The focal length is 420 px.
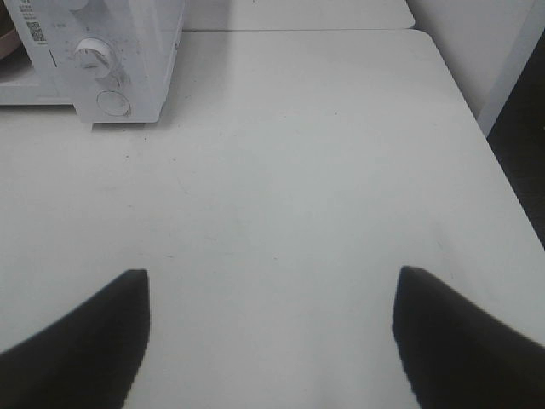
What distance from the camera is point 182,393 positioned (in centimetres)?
32.6

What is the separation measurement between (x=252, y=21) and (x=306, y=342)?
543 millimetres

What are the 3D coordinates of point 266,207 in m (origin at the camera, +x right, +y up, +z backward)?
(-0.006, -0.020, -0.445)

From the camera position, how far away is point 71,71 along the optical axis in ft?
1.502

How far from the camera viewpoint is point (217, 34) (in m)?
0.682

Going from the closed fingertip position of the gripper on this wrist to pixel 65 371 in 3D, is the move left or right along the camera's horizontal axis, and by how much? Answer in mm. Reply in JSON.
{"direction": "left", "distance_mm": 35}

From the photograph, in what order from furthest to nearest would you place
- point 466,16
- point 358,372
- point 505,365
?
point 466,16
point 358,372
point 505,365

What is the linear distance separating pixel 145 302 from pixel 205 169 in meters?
0.373

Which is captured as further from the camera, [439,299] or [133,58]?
[133,58]

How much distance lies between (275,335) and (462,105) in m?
0.399

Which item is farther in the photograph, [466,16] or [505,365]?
[466,16]

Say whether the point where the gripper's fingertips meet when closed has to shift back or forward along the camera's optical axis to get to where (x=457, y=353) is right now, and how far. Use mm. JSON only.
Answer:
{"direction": "back", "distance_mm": 33}

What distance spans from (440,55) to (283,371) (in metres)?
0.522

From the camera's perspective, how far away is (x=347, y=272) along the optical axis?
0.393 m

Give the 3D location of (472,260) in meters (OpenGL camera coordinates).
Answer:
(0.188, -0.068, -0.403)

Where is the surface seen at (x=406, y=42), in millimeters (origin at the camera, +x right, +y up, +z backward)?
(210, 228, -669)

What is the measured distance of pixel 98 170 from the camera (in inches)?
19.02

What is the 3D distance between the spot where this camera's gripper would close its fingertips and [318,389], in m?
0.241

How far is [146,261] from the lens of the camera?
40.3 centimetres

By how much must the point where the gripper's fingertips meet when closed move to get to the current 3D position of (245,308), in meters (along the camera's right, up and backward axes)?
(-0.023, -0.072, -0.249)

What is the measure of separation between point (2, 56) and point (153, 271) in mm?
336

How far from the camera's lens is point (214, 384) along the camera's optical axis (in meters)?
0.329

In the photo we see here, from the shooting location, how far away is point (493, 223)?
433 millimetres

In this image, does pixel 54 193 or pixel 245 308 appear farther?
pixel 54 193

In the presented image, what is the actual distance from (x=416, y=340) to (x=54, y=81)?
478mm

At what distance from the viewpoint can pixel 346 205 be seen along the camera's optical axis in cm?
44.6

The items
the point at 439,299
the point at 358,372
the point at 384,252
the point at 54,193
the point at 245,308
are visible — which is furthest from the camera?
the point at 54,193
